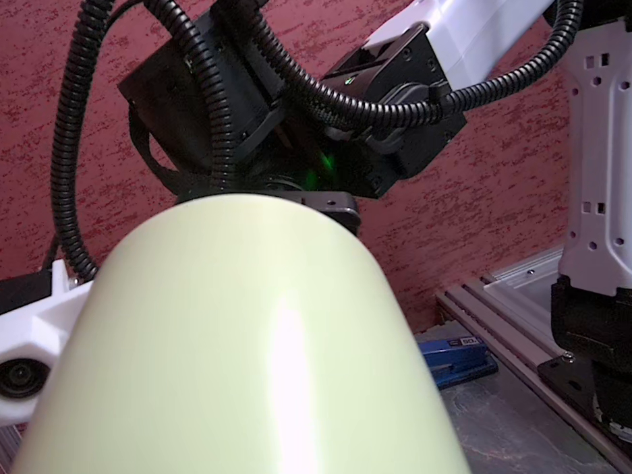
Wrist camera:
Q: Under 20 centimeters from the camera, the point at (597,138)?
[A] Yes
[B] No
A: B
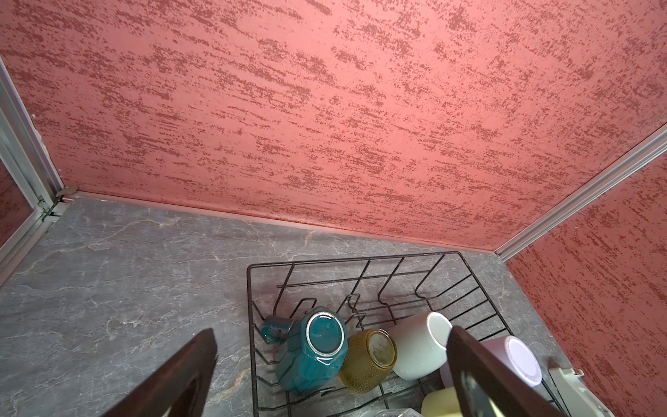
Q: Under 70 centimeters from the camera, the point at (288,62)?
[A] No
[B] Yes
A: B
